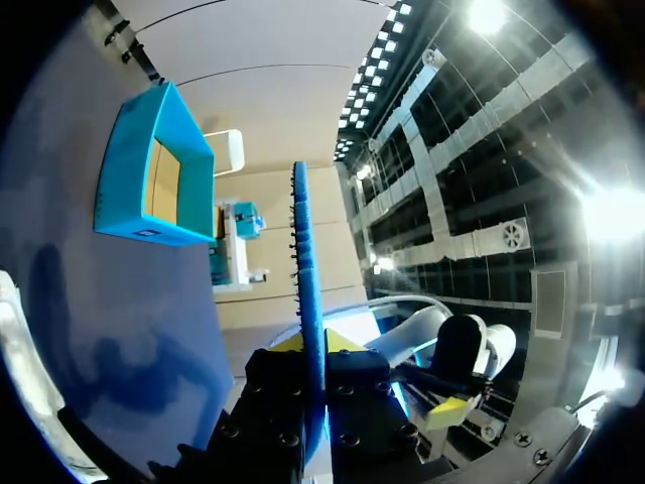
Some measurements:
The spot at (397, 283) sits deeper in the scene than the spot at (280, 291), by 3.7 m.
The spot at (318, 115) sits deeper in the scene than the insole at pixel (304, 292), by 2.0 m.
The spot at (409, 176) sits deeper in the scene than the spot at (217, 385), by 4.1 m.
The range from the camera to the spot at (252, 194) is 2.5 m.
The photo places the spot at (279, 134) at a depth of 2.3 m.
